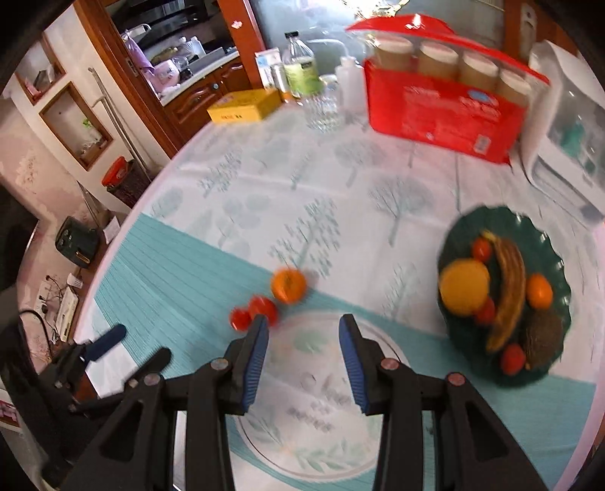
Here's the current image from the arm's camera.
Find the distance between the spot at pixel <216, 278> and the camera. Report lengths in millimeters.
304 millimeters.
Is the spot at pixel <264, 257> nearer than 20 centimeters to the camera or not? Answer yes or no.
No.
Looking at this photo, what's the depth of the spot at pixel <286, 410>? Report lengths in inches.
8.4 inches.
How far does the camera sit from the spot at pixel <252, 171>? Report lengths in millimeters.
388 millimeters.
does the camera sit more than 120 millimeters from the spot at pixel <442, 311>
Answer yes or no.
Yes.
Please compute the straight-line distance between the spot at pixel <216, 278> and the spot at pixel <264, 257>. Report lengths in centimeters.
7.6 centimeters.
